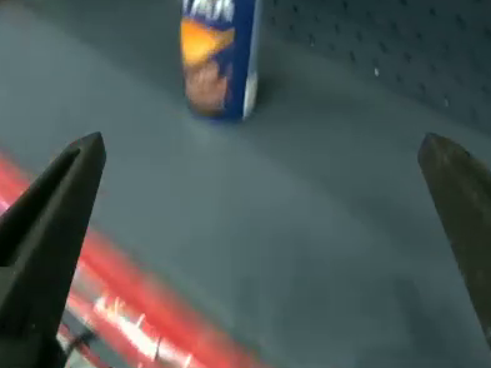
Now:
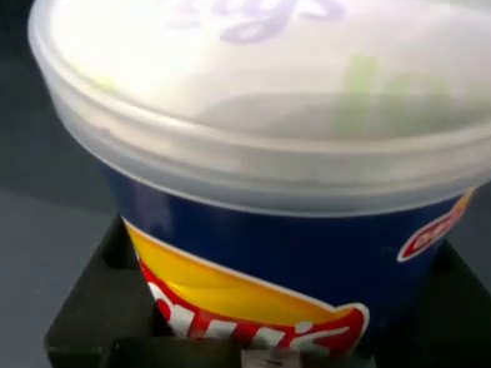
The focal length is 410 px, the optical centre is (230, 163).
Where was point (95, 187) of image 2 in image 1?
[141, 59]
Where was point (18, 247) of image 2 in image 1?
[77, 77]
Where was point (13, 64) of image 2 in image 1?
out of view
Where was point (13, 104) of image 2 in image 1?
out of view
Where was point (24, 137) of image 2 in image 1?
[111, 15]
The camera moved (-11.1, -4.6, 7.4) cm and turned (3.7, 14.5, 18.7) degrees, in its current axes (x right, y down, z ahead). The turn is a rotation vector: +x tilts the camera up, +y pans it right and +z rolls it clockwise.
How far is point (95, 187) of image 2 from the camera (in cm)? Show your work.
Match in image 1: (141, 59)
Lens distortion: small
Without the rotation = (141, 59) rotated by (-3.7, -14.5, -18.7) degrees = (-1, 132)
Parallax in x = -1 - 95 = -96 px
Pixels from centre = -1 - 230 = -231 px
Depth = (focal length * move right - pixels from centre * move ahead) / parallax = (410 * (-11.1) - (-231) * 7.4) / (-96) = (-4551 - (-1709.4)) / (-96) = -2841.6 / (-96) = 29.6 cm
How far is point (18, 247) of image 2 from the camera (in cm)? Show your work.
Match in image 1: (77, 77)
Lens distortion: small
Without the rotation = (77, 77) rotated by (-3.7, -14.5, -18.7) degrees = (-72, 173)
Parallax in x = -72 - 18 = -90 px
Pixels from centre = -72 - 230 = -302 px
Depth = (focal length * move right - pixels from centre * move ahead) / parallax = (410 * (-11.1) - (-302) * 7.4) / (-90) = (-4551 - (-2234.8)) / (-90) = -2316.2 / (-90) = 25.7 cm
